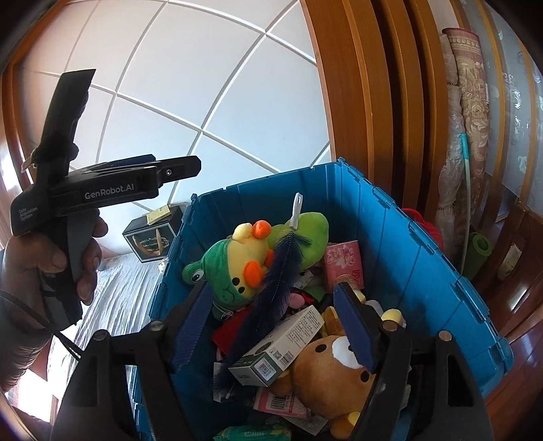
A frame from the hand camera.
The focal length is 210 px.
Q1. From the camera, how far is pixel (210, 374)?
A1. 0.277 metres

Q2. Tell me if pixel (204, 340) is farther away than pixel (402, 192). (Y/N)
A2. N

Q3. Pick the nearer of pixel (129, 207) and pixel (269, 233).
A3. Pixel (269, 233)

Q4. For this image, is pixel (189, 233) less than 1 metre away from the camera? (Y/N)
A4. Y

Q5. Determine whether pixel (348, 248) is positioned at a distance of less than 0.6 metres from the camera. (Y/N)
A5. Y

Q6. Give the 3D distance separating pixel (402, 192) and pixel (210, 374).
A6. 0.837 metres

